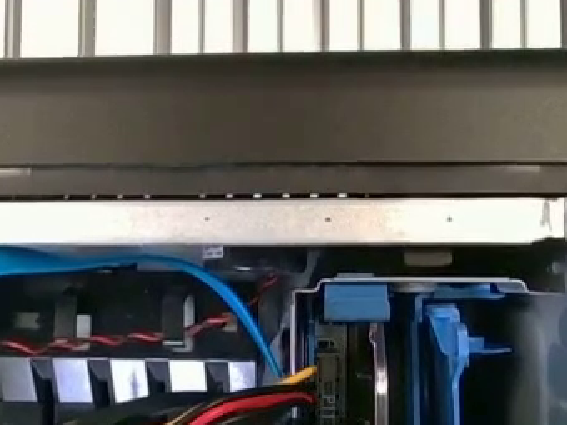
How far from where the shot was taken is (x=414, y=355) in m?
0.20

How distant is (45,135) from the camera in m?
0.16

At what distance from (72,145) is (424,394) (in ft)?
0.42

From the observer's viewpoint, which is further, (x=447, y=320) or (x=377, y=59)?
(x=447, y=320)

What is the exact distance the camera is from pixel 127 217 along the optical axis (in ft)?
0.51

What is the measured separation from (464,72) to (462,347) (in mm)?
74

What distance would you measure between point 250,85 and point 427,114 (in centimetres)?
4.2

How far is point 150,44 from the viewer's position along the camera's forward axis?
1.143ft

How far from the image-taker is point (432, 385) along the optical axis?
0.20 metres

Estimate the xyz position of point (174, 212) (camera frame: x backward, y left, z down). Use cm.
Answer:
(-15.5, 2.6, 0.0)

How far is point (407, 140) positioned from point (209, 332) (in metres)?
0.10

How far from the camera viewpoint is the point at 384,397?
0.557ft

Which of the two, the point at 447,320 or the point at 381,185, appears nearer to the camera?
the point at 381,185

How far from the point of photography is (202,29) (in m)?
0.35

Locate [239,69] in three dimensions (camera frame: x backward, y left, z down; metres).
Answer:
(-0.160, 0.011, -0.034)

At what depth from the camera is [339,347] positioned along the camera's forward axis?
168 millimetres

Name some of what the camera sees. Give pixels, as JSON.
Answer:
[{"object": "blue flat cable", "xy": [10, 262]}]

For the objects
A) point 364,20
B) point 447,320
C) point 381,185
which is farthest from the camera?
point 364,20
